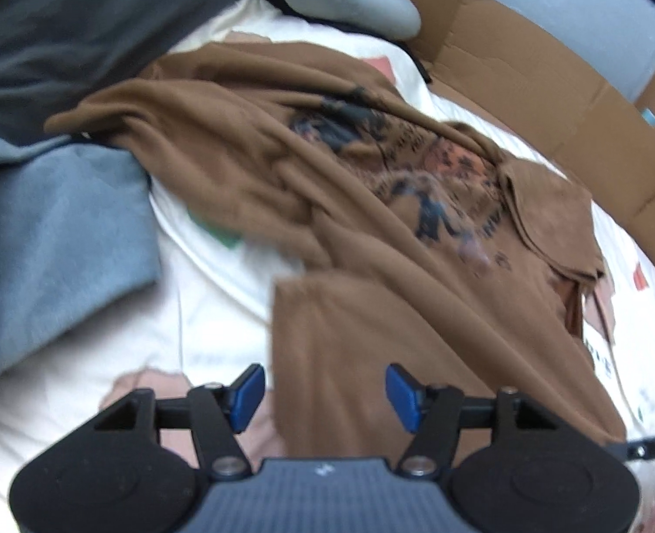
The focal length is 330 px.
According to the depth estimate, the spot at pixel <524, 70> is 40.1 cm from the camera.
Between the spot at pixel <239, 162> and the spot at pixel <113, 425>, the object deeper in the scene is the spot at pixel <239, 162>.
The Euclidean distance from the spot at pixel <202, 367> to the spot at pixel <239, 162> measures 14.1 cm.
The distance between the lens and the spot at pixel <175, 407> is 8.0 cm.
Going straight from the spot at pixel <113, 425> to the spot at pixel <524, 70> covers 64.7 cm.
